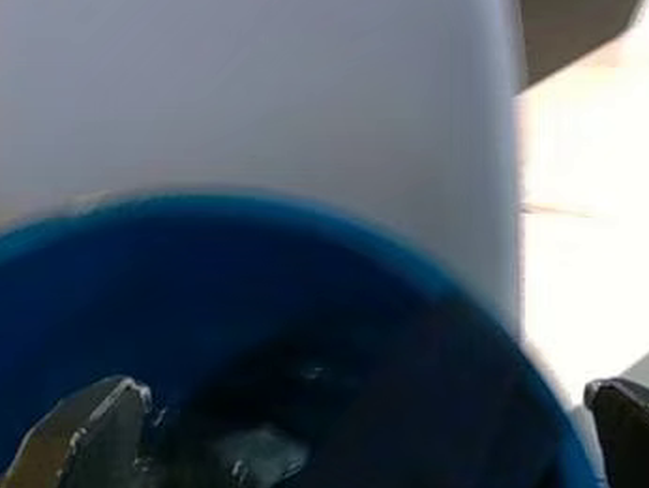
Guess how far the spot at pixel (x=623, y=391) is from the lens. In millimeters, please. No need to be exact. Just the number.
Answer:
102
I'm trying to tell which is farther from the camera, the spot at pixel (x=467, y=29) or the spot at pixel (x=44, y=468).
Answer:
spot at pixel (x=467, y=29)
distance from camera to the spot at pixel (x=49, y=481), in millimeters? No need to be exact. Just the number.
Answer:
77
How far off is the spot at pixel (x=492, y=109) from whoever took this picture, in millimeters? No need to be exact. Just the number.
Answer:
438
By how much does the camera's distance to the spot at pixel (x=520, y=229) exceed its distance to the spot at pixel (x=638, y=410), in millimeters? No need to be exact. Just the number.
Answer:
366
